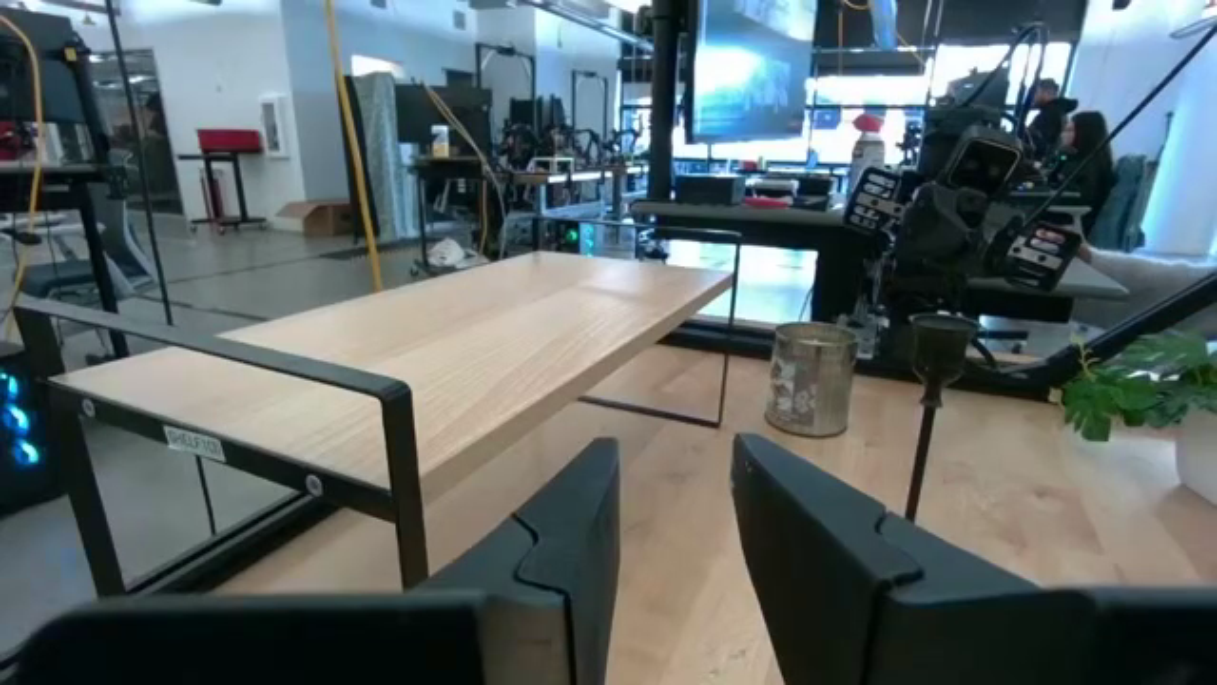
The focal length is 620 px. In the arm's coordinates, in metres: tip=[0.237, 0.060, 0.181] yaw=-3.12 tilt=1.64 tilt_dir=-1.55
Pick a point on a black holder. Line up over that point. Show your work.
Black holder: at (944, 332)
Spot straight below the gripper: below the image
Error right in the image ≈ 0.152 m
Error up in the image ≈ 0.190 m
Image right, in the arm's axes = (cos(yaw), sin(yaw)) = (cos(-3.12), sin(-3.12)) = (-1.000, -0.022)
Image up, in the arm's axes = (-sin(yaw), cos(yaw)) = (0.022, -1.000)
Move = error right · image right + error up · image up = 0.152 · (-1.000, -0.022) + 0.190 · (0.022, -1.000) = (-0.148, -0.193) m
Target = tip + move = (0.237, 0.060) + (-0.148, -0.193) = (0.089, -0.133) m
Length of the move = √((-0.148)² + (-0.193)²) = 0.243 m
Lined up to begin with (within 0.02 m)? 0.243 ≥ 0.02, so no
